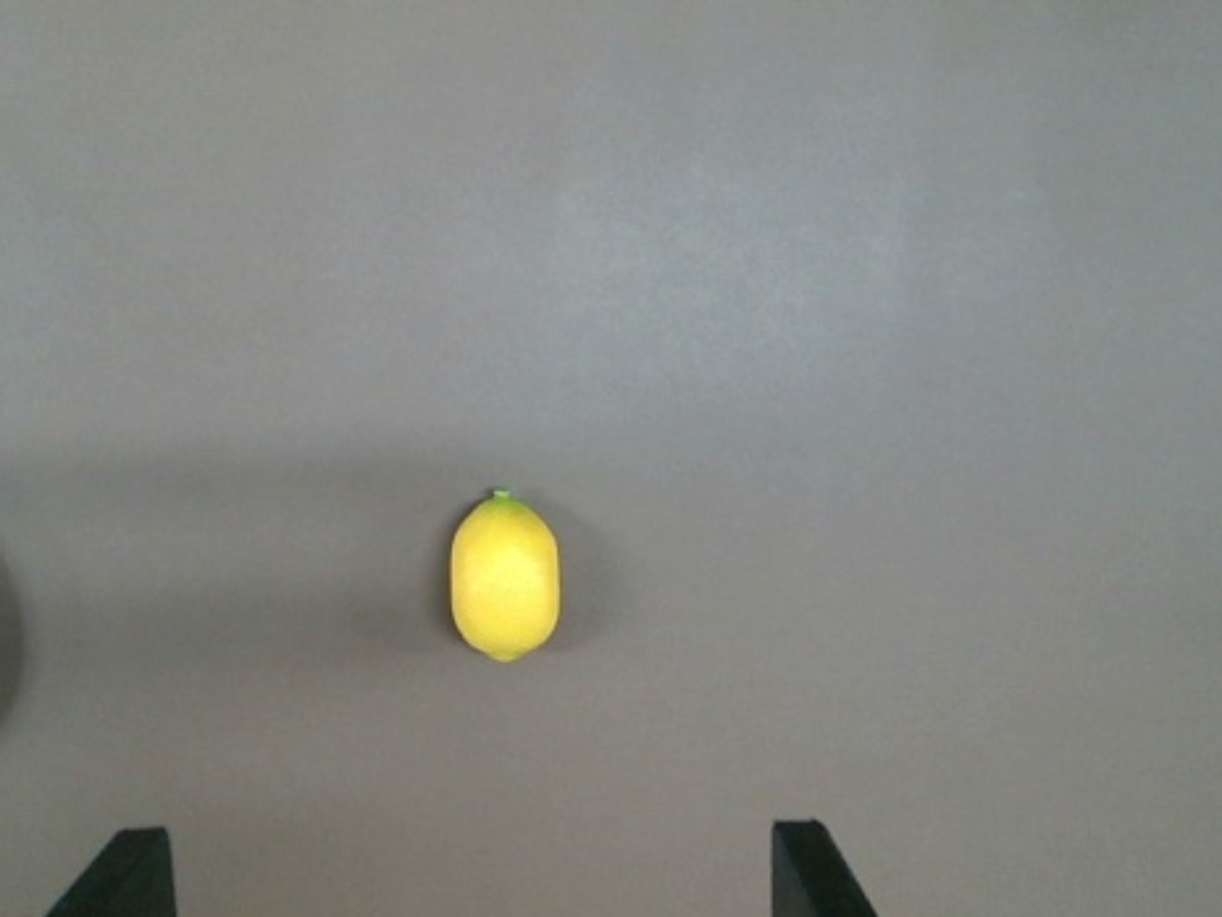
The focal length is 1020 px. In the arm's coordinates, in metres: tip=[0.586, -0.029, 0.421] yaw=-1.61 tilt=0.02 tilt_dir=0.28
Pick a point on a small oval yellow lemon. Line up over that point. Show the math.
Small oval yellow lemon: at (503, 560)
Where the gripper would land: (520, 506)
Gap right in the image ≈ -0.009 m
Gap up in the image ≈ -0.026 m
Image right, in the arm's axes = (cos(yaw), sin(yaw)) = (cos(-1.61), sin(-1.61)) = (-0.039, -0.999)
Image up, in the arm's axes = (-sin(yaw), cos(yaw)) = (0.999, -0.039)
Move = gap right × image right + gap up × image up = -0.009 × (-0.039, -0.999) + (-0.026) × (0.999, -0.039) = (-0.026, 0.010) m
New position = tip + move = (0.586, -0.029) + (-0.026, 0.010) = (0.560, -0.019) m
Distance to move = √((-0.026)² + 0.010²) = 0.028 m
Lined up to begin with (within 0.02 m)? 0.028 ≥ 0.02, so no
